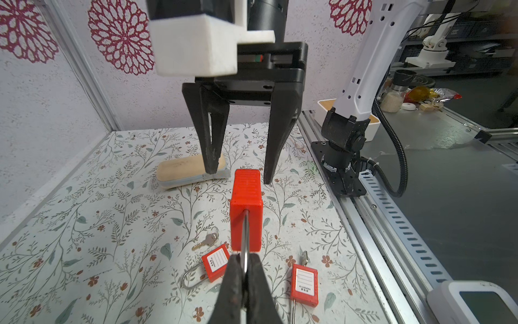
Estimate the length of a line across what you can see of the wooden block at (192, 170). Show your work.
True span ≈ 6.8 cm
Endpoints: (190, 156), (194, 183)
Apparent span = √((194 - 190)² + (183 - 156)²) = 27 px
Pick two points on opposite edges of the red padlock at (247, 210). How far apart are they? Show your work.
True span ≈ 2.0 cm
Endpoints: (229, 210), (262, 211)
Apparent span = √((262 - 229)² + (211 - 210)²) = 33 px
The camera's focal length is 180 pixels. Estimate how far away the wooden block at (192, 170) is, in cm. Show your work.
Distance from the camera = focal length · true span / apparent span = 180 · 6.8 / 27 = 45.3 cm
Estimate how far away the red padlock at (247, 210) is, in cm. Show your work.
Distance from the camera = focal length · true span / apparent span = 180 · 2.0 / 33 = 10.9 cm
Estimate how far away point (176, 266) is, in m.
0.329
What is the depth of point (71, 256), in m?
0.354
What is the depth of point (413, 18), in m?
0.289
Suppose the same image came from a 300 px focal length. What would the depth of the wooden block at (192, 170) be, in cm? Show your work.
Distance from the camera = focal length · true span / apparent span = 300 · 6.8 / 27 = 75.6 cm
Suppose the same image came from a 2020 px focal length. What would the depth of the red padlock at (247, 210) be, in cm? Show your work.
Distance from the camera = focal length · true span / apparent span = 2020 · 2.0 / 33 = 122.4 cm
